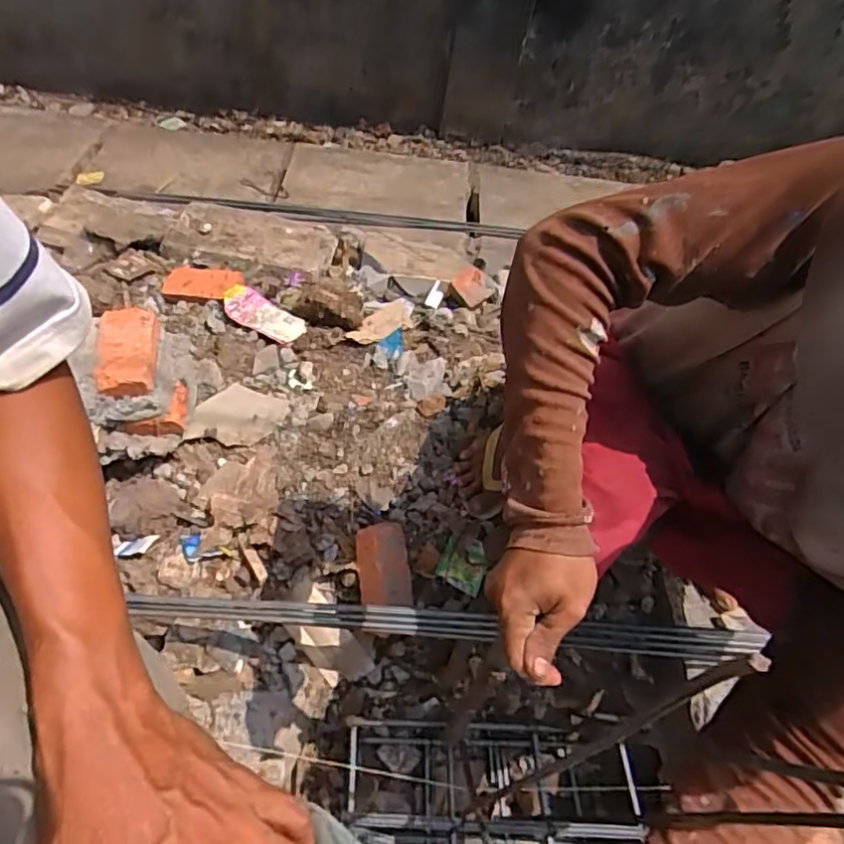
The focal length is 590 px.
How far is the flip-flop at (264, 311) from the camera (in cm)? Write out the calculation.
Endpoints: (225, 292), (298, 339)
True size ≈ 17.5 cm
Apparent size = √((298 - 225)² + (339 - 292)²) = 87 px
Depth = focal length × true size / apparent size = 590 × 17.5 / 87 = 118.7 cm
